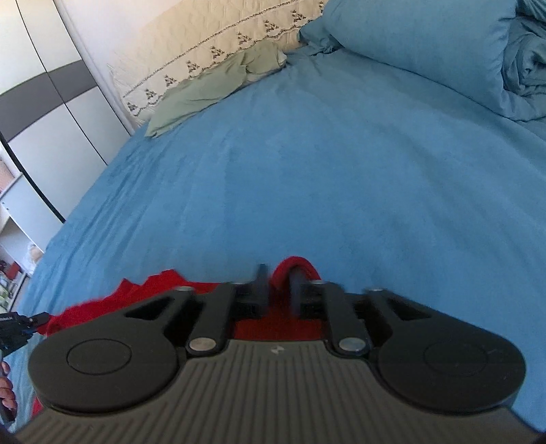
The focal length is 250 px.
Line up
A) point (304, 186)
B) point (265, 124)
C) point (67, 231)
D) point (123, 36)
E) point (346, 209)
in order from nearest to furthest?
point (346, 209), point (304, 186), point (265, 124), point (67, 231), point (123, 36)

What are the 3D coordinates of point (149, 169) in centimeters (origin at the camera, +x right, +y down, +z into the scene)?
(-33.4, -11.6, 60.0)

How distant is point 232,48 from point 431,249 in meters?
1.317

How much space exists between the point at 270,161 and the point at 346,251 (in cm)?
18.6

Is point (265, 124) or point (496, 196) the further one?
point (265, 124)

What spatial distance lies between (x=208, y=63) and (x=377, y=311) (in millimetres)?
1395

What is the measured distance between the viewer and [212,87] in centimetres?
86.9

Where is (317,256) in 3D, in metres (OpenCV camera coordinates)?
(0.030, 0.032, 0.188)

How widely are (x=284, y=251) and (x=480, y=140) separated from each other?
21.3cm

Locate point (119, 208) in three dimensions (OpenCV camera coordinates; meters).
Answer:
(-0.364, -0.013, 0.506)

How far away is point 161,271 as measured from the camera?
26.5cm

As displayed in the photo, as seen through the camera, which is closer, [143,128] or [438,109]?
[438,109]

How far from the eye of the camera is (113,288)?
0.286 metres

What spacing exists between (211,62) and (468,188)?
1336mm

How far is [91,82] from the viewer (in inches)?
47.12

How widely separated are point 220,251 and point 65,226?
2.586ft

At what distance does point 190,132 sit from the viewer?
67.8 centimetres

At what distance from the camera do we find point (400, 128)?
0.245m

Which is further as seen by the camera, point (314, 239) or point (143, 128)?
point (143, 128)

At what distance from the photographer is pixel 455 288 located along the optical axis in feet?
0.393

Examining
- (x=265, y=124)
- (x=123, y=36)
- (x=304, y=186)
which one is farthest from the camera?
(x=123, y=36)

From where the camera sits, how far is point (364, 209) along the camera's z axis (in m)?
0.198

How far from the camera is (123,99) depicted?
125.1 cm
